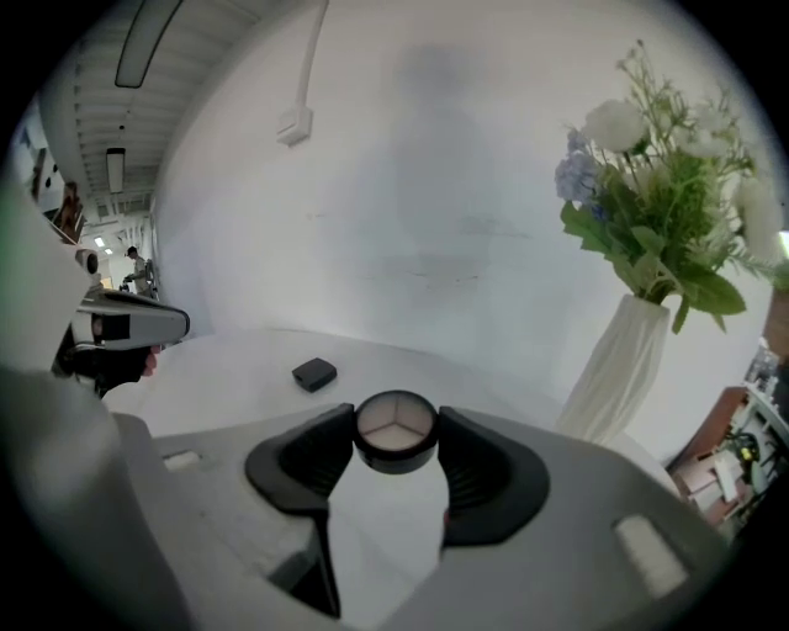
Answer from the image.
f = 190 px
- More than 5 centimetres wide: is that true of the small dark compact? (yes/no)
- yes
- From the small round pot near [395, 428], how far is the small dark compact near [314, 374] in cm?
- 26.9 centimetres
